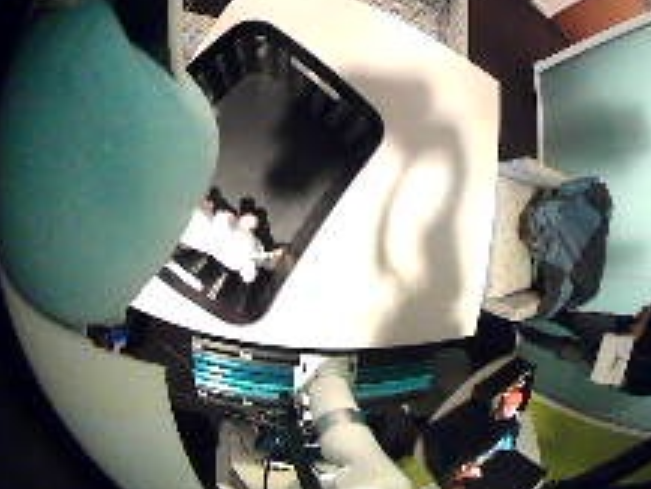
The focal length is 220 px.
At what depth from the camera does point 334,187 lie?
388 mm

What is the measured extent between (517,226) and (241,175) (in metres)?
1.242

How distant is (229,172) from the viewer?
1.272 ft

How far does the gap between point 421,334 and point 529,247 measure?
949 millimetres

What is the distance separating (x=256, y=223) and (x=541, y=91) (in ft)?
9.935

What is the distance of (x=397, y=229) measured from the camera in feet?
1.497

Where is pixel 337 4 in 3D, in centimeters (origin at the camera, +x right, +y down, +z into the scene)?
(-2.2, -56.8, 35.5)

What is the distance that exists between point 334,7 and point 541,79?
9.194ft

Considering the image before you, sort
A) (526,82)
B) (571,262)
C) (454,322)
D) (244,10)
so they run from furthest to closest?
(526,82), (571,262), (454,322), (244,10)

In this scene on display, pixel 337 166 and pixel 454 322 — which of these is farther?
pixel 454 322

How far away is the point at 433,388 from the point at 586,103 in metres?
2.870

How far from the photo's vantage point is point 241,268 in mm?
348

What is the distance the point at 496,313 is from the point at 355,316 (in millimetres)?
898

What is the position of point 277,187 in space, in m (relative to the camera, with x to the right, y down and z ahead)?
(-0.089, -0.098, 0.404)

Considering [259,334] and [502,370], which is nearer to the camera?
[259,334]

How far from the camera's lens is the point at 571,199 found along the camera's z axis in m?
0.758

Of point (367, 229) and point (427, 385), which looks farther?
point (427, 385)

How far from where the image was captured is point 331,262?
0.444 m

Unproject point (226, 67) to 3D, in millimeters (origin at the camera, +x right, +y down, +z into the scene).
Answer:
(-188, -269, 297)

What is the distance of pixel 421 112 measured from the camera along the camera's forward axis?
42.8 centimetres

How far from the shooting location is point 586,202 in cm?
68.1

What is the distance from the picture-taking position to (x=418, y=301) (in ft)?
1.596

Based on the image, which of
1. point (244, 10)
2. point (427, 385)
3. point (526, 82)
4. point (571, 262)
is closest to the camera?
point (244, 10)
